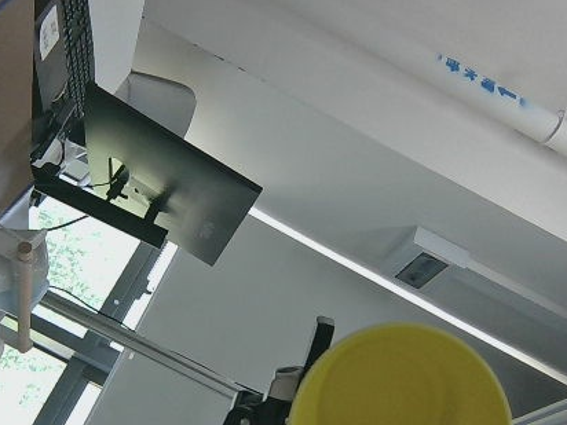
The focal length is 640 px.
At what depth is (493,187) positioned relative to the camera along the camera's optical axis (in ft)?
8.129

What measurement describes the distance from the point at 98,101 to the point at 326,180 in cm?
172.7

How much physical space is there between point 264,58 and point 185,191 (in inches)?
55.77

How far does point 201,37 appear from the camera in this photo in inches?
93.24

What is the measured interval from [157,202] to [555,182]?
1.884 meters

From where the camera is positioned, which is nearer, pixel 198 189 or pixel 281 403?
pixel 281 403

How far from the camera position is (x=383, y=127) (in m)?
2.446

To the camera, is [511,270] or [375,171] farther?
[511,270]

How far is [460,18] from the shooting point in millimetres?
2741

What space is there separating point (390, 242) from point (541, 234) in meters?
0.602

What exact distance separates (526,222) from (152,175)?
5.777ft

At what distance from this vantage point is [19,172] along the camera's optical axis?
96.5 cm

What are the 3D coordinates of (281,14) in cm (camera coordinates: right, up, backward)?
(-1.1, 76.3, -253.3)

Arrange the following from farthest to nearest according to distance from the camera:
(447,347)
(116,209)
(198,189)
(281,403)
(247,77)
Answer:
(247,77)
(116,209)
(198,189)
(281,403)
(447,347)

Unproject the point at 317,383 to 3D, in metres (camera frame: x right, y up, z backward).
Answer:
(0.014, -0.071, -0.264)

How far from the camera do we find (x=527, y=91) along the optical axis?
2887 mm

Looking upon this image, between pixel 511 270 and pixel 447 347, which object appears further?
pixel 511 270

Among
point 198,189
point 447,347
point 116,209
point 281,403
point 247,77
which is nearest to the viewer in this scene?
point 447,347

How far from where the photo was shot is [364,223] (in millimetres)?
2780

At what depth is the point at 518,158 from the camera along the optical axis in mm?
2579

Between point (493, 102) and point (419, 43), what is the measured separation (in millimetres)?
358

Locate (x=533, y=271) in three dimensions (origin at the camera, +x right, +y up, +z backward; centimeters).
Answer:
(99.9, -24.1, -266.1)

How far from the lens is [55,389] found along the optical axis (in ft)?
8.273
